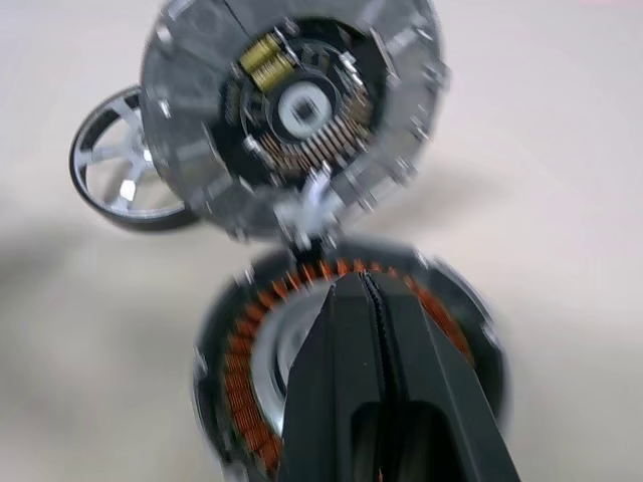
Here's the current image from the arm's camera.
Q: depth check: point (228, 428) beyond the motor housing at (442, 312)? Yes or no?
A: No
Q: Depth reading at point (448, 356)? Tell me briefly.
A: Somewhere near 0.067 m.
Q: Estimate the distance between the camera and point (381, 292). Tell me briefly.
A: 0.079 m.
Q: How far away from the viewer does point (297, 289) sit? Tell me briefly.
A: Around 0.142 m.
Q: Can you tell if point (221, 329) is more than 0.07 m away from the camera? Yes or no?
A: Yes
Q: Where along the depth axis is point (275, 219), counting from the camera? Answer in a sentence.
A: The depth is 0.138 m.
